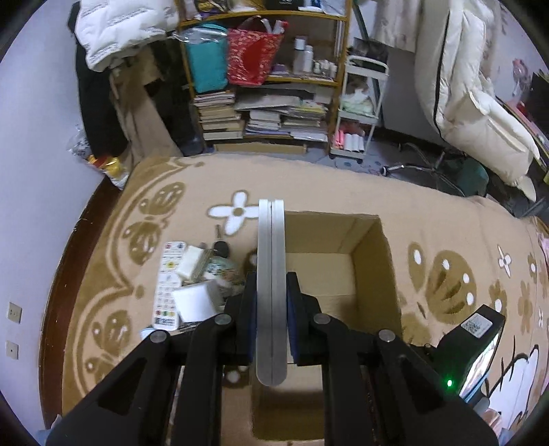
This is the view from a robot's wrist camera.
Question: quick check: pixel (231, 187) or pixel (379, 161) closer to cam? Format: JSON
Answer: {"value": "pixel (231, 187)"}

Question: Of pixel (322, 98) and pixel (201, 89), which is a longer way from the camera? Format: JSON
Answer: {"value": "pixel (322, 98)"}

Question: How far are pixel (404, 176) and pixel (322, 98) from each other, in centimetres? Format: JSON
Answer: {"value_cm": 61.3}

Question: Range to pixel (373, 302), in centimetres? Format: JSON
Answer: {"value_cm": 23.2}

Question: Check whether pixel (126, 188) lies at a greater depth than pixel (404, 176). Format: JSON
Answer: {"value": false}

